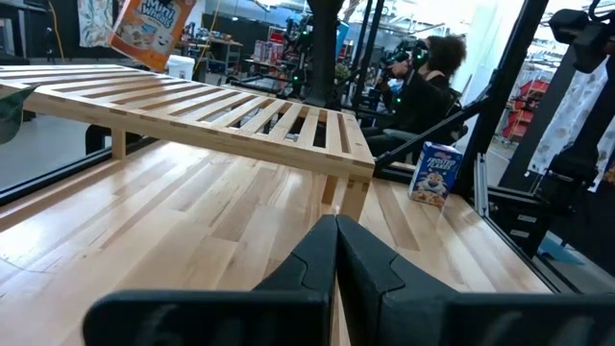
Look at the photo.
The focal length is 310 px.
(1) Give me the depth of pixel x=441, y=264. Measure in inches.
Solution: 17.8 in or so.
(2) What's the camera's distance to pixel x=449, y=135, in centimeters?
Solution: Around 74.0 cm.
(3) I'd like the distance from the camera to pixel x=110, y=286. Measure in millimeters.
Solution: Roughly 300 mm from the viewpoint.
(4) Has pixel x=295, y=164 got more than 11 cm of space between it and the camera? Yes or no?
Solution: Yes.
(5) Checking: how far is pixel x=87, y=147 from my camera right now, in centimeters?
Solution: Depth: 60.8 cm.
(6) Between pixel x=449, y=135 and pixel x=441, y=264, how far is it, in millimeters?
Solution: 391 mm
